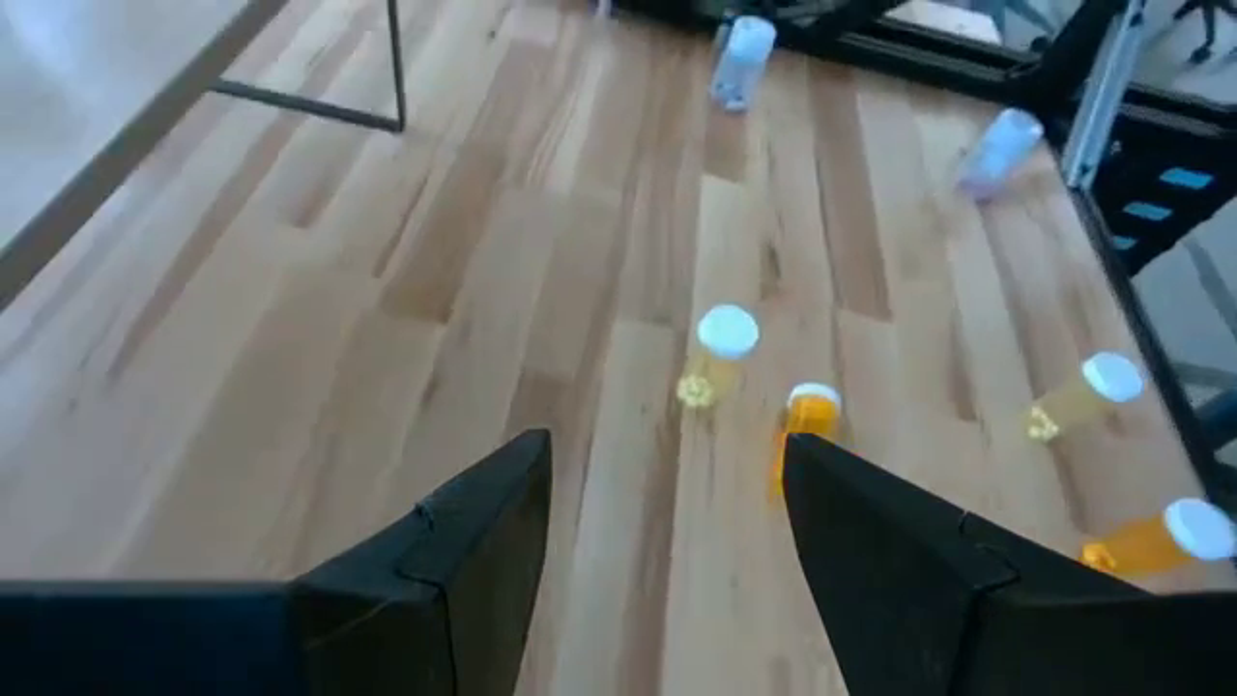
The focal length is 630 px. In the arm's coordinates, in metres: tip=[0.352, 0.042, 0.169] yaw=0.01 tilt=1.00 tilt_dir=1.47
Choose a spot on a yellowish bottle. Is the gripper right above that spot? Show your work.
Yellowish bottle: at (1170, 540)
Where the gripper would land: (572, 665)
Gap right in the image ~ 0.249 m
Gap up in the image ~ 0.044 m
Image right, in the arm's axes = (cos(yaw), sin(yaw)) = (cos(0.01), sin(0.01)) = (1.000, 0.010)
Image up, in the arm's axes = (-sin(yaw), cos(yaw)) = (-0.010, 1.000)
Move = gap right * image right + gap up * image up = 0.249 * (1.000, 0.010) + 0.044 * (-0.010, 1.000) = (0.249, 0.046) m
Goal = tip + move = (0.352, 0.042) + (0.249, 0.046) = (0.601, 0.088) m
Distance to move = sqrt(0.249**2 + 0.046**2) = 0.253 m
Lined up (within 0.02 m)? 0.253 >= 0.02, so no
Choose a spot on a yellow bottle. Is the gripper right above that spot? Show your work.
Yellow bottle: at (814, 403)
Where the gripper would land: (572, 665)
Gap right in the image ~ 0.118 m
Gap up in the image ~ 0.124 m
Image right, in the arm's axes = (cos(yaw), sin(yaw)) = (cos(0.01), sin(0.01)) = (1.000, 0.010)
Image up, in the arm's axes = (-sin(yaw), cos(yaw)) = (-0.010, 1.000)
Move = gap right * image right + gap up * image up = 0.118 * (1.000, 0.010) + 0.124 * (-0.010, 1.000) = (0.117, 0.125) m
Goal = tip + move = (0.352, 0.042) + (0.117, 0.125) = (0.469, 0.167) m
Distance to move = sqrt(0.117**2 + 0.125**2) = 0.171 m
Lined up (within 0.02 m)? 0.171 >= 0.02, so no
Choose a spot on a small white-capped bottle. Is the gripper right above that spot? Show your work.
Small white-capped bottle: at (754, 35)
Where the gripper would land: (572, 665)
Gap right in the image ~ 0.108 m
Gap up in the image ~ 0.411 m
Image right, in the arm's axes = (cos(yaw), sin(yaw)) = (cos(0.01), sin(0.01)) = (1.000, 0.010)
Image up, in the arm's axes = (-sin(yaw), cos(yaw)) = (-0.010, 1.000)
Move = gap right * image right + gap up * image up = 0.108 * (1.000, 0.010) + 0.411 * (-0.010, 1.000) = (0.104, 0.412) m
Goal = tip + move = (0.352, 0.042) + (0.104, 0.412) = (0.456, 0.454) m
Distance to move = sqrt(0.104**2 + 0.412**2) = 0.425 m
Lined up (within 0.02 m)? 0.425 >= 0.02, so no
